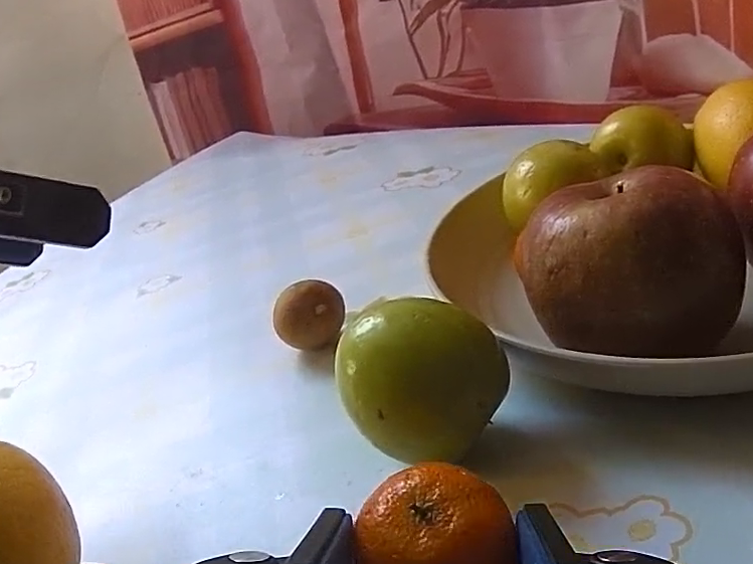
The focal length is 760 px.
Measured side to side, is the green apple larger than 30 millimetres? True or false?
true
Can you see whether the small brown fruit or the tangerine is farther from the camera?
the small brown fruit
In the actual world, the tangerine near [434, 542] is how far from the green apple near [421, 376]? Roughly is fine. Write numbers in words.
seventy-two millimetres
